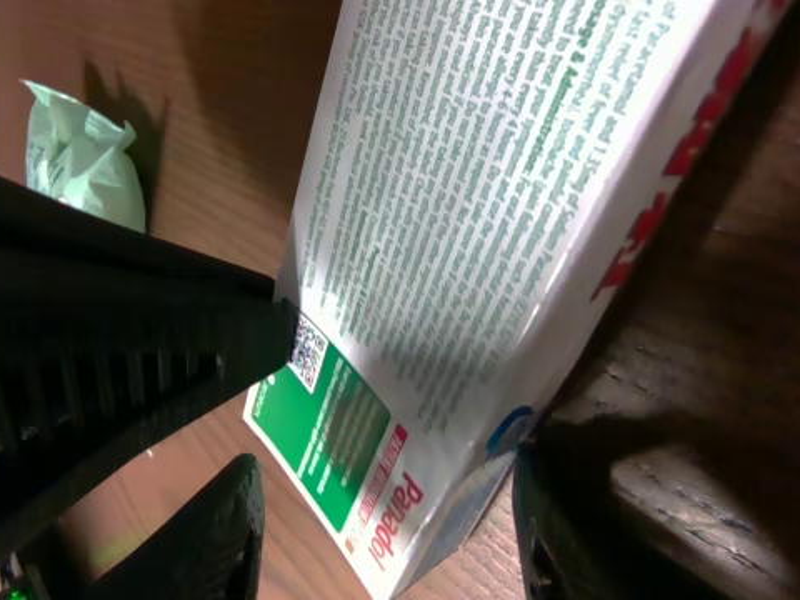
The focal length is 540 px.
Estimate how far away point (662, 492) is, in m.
0.080
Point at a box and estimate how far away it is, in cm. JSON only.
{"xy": [517, 115], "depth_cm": 6.3}
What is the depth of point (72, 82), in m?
0.232
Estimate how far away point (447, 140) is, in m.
0.071
